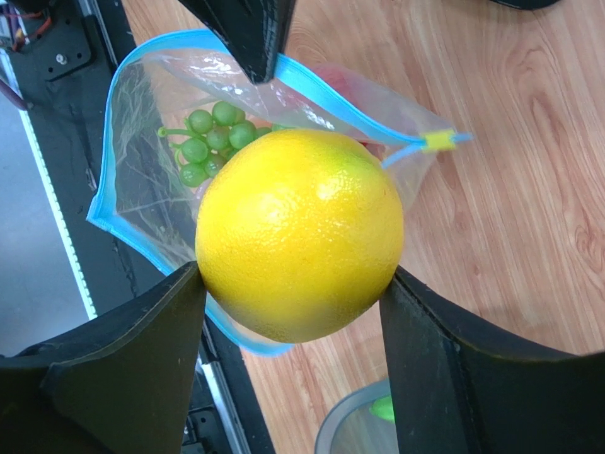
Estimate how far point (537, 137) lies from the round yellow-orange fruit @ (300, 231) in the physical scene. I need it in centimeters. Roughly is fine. I get 36 cm.
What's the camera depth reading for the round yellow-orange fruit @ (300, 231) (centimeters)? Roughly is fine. That's 11 cm.
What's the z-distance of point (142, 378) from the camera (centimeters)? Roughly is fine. I'd estimate 9 cm.
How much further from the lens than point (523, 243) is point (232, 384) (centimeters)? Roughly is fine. 7 cm farther.
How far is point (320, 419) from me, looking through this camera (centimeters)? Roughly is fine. Roughly 44 cm from the viewpoint.
